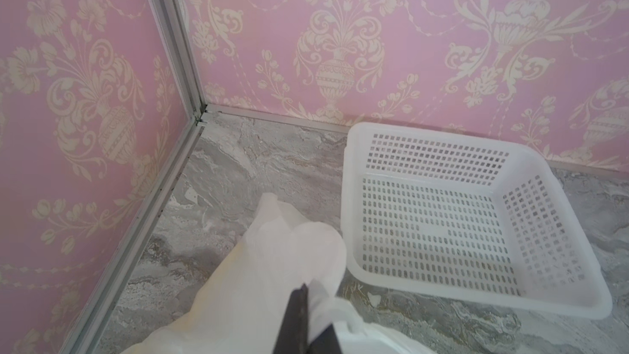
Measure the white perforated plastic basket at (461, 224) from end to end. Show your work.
Real span ~ 35.6 cm
Endpoints: (341, 199), (584, 235)
Span in pixels = sqrt((584 - 341)**2 + (235 - 199)**2) = 246 px
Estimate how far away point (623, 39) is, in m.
0.458
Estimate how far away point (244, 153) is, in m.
0.606
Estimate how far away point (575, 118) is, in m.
0.575
